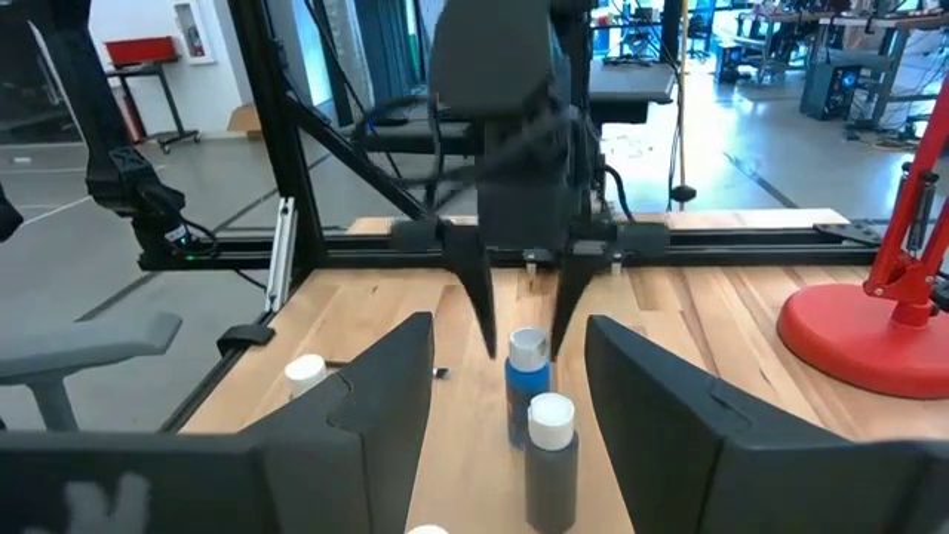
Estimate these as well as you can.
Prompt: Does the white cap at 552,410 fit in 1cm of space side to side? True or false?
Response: false

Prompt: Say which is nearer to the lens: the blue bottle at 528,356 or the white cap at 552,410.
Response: the white cap

